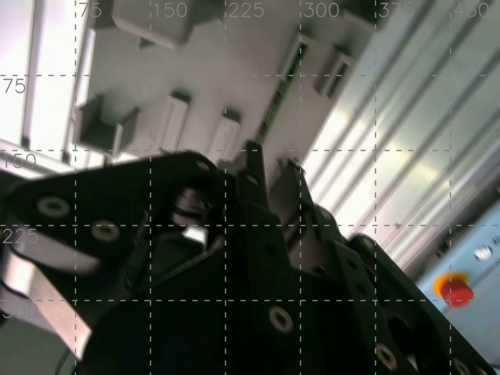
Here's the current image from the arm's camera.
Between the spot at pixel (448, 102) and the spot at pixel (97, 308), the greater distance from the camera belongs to the spot at pixel (448, 102).
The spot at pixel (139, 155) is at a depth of 11.9 in.
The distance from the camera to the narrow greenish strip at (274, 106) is 10.6 in.
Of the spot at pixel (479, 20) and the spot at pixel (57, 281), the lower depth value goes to the spot at pixel (57, 281).
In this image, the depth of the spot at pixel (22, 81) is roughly 10.8 in.
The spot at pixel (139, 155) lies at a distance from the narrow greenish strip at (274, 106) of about 5.5 in.
